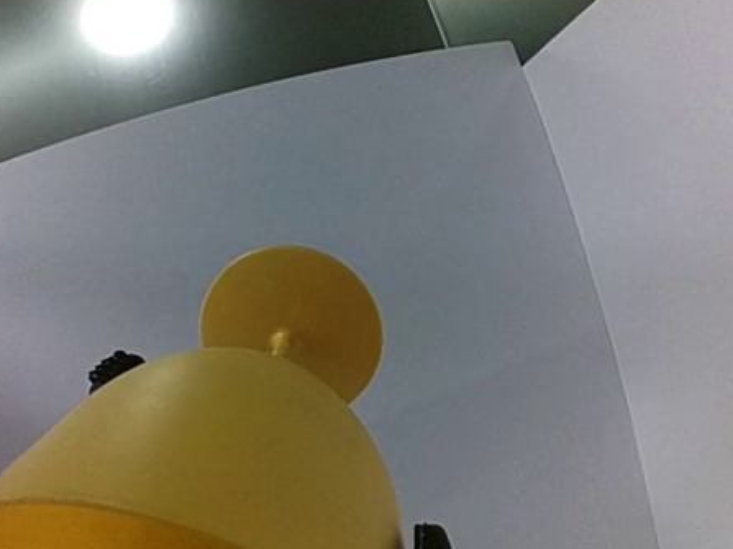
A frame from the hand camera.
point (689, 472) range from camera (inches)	27.0
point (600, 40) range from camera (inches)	25.3
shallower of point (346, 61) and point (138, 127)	point (138, 127)
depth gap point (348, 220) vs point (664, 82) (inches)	7.7
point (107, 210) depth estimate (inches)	27.5
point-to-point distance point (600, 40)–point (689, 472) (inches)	24.3
